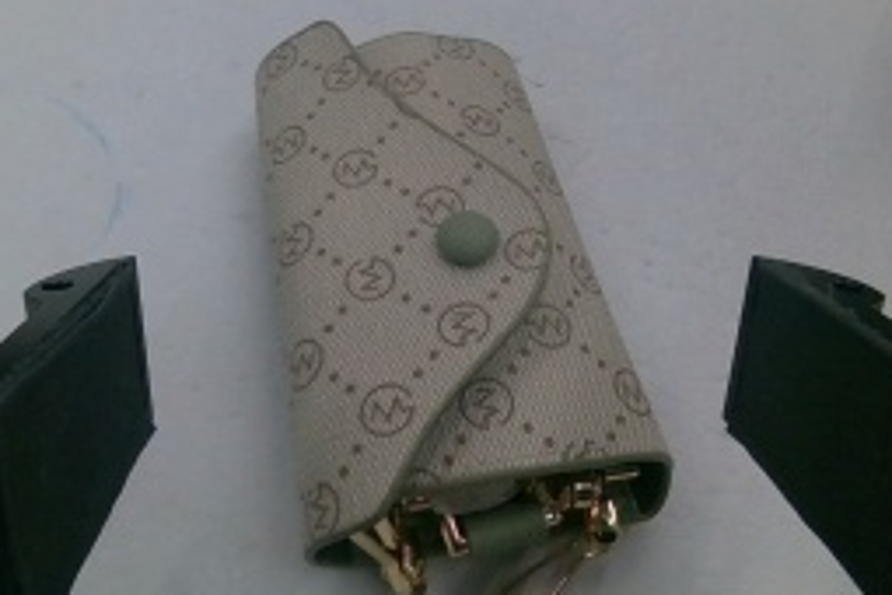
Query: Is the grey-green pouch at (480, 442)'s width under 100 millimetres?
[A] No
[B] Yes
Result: B
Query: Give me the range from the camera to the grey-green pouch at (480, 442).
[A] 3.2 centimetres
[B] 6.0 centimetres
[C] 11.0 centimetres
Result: C
